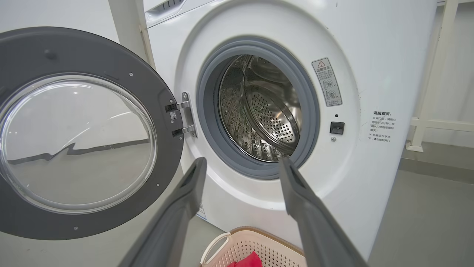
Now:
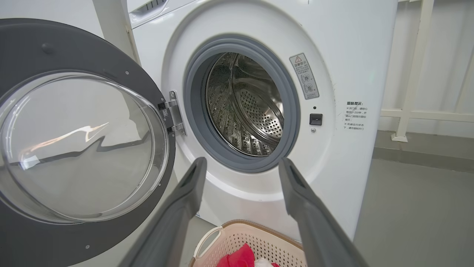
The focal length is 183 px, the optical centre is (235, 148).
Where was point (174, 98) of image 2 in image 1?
[186, 100]
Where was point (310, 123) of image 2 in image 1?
[330, 132]
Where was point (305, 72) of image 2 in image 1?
[328, 78]
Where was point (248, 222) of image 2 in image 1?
[257, 230]
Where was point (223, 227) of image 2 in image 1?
[231, 233]
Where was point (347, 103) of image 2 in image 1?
[374, 112]
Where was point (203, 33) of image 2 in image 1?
[221, 34]
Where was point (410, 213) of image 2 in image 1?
[425, 227]
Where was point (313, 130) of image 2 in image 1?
[333, 139]
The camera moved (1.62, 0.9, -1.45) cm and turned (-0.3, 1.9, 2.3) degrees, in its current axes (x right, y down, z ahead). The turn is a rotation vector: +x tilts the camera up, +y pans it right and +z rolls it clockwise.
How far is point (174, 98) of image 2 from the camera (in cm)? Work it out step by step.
In image 1: (186, 100)
Lens distortion: small
Corrected for the turn = (186, 100) rotated by (0.3, -1.9, -2.3) degrees = (177, 101)
Shift in x = 177 − 174 = 3 px, too small to triangulate
Depth by eye ≈ 53.3 cm
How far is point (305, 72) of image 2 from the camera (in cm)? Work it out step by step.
In image 1: (328, 78)
Lens distortion: small
Corrected for the turn = (328, 78) rotated by (0.3, -1.9, -2.3) degrees = (318, 75)
Shift in x = 318 − 305 = 13 px
Pixels from centre = 318 − 235 = 83 px
Depth = (focal length × move right − pixels from centre × move ahead) ÷ shift = (183 × 1.62 − 83 × (-1.45)) ÷ 13 = (296.46 − (-120.35)) ÷ 13 = 416.81 ÷ 13 = 32.1 cm
